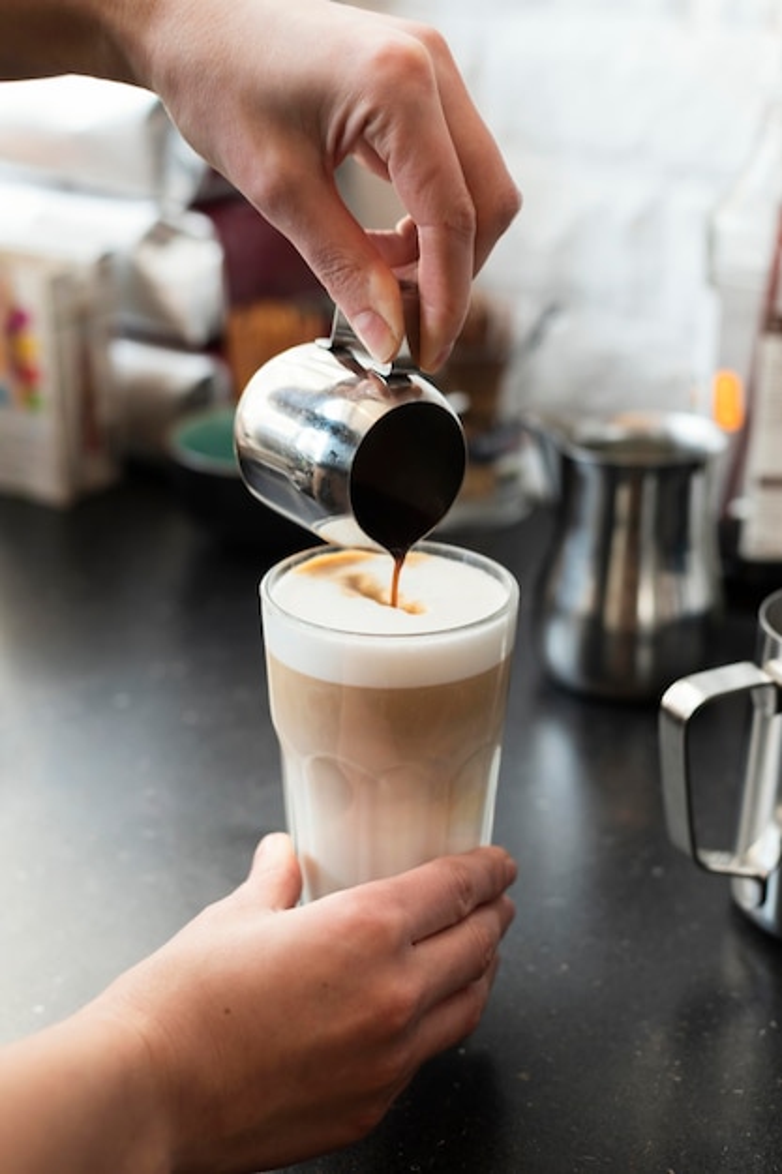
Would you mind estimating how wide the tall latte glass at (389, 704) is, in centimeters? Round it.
7 cm
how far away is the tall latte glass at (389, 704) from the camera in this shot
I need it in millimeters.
670 mm
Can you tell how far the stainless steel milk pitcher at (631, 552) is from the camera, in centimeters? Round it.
90 cm
